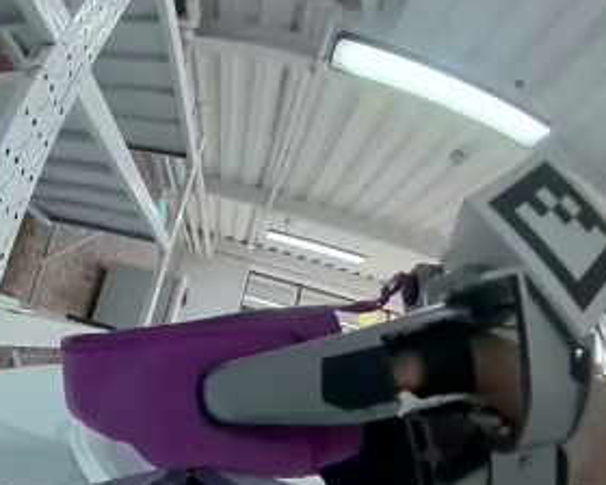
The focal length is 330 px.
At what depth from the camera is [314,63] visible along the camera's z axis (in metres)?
1.851

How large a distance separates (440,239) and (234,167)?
2410 mm

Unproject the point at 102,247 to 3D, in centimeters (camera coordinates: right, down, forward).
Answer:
(-134.4, -0.9, 196.6)

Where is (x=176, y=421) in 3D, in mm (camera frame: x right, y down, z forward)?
(-48, 73, 113)

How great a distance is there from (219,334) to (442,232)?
398.4cm

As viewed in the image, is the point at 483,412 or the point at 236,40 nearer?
the point at 483,412

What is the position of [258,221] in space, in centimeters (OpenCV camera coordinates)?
(-52.3, -25.5, 402.5)

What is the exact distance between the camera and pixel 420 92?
1.682m

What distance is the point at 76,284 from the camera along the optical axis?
167.0 centimetres

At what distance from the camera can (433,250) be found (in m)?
3.936

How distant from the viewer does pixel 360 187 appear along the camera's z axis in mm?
3360

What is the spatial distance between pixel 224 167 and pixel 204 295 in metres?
1.678

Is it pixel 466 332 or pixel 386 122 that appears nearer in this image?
pixel 466 332

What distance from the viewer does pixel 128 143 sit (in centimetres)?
135.2

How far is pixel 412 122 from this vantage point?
2.491m

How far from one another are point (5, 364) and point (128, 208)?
3.133ft

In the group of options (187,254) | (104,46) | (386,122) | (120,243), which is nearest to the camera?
(104,46)

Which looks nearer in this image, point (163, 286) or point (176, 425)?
point (176, 425)

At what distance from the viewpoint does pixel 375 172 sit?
10.182ft

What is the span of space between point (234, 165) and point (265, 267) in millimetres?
1561

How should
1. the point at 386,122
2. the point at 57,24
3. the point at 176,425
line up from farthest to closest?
the point at 386,122 > the point at 57,24 > the point at 176,425

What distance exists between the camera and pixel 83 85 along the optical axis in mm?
446

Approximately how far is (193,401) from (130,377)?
2.9 centimetres
